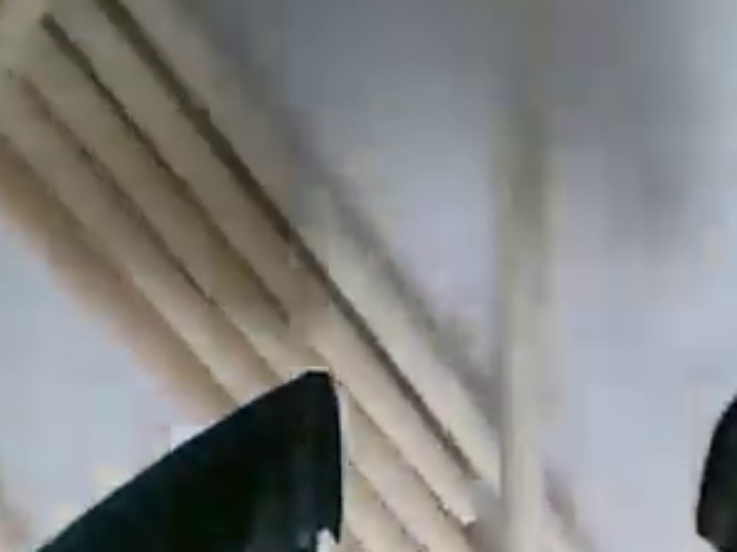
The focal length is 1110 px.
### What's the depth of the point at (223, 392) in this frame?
149 mm

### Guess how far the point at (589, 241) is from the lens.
151 mm

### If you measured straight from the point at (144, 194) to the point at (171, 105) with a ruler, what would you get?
12 mm

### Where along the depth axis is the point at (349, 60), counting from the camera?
140 mm

